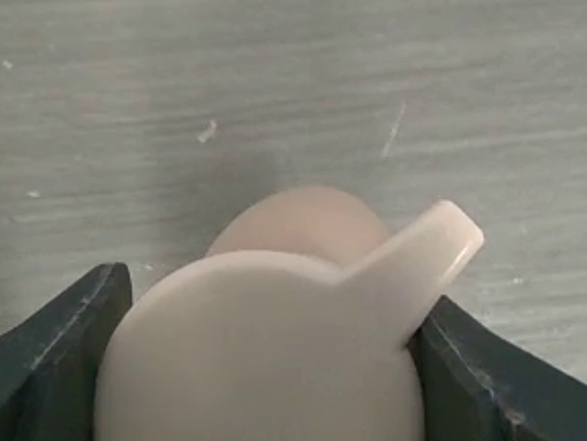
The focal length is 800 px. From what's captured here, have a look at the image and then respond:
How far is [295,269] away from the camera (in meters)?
0.117

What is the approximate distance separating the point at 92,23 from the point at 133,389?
30.3 centimetres

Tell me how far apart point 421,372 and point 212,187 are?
0.279 metres

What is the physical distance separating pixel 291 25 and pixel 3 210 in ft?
0.545

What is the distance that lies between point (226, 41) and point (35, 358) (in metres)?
0.310

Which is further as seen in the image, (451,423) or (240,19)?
(240,19)

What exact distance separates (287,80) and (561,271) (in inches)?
6.61

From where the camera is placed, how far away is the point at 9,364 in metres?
0.096

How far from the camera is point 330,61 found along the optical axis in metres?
0.396

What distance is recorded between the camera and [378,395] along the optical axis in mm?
114

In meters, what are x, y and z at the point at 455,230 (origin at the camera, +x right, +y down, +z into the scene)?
(0.024, 0.001, 0.118)

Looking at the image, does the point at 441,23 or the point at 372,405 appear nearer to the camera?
the point at 372,405

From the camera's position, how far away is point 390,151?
0.398m

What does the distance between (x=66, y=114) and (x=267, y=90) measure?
9.8cm

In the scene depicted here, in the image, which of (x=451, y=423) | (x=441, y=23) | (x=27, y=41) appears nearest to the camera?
(x=451, y=423)

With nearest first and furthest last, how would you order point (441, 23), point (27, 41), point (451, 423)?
point (451, 423), point (27, 41), point (441, 23)

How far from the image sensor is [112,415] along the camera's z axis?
115 mm

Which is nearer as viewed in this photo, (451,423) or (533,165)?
(451,423)

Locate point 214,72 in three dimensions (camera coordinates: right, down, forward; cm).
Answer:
(-3.9, -7.3, 38.9)

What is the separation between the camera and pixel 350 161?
0.396 m

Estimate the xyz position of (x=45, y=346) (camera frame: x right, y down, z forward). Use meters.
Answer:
(-0.032, 0.016, 0.103)

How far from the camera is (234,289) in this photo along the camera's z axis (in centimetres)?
11.6

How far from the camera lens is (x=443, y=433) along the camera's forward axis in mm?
103
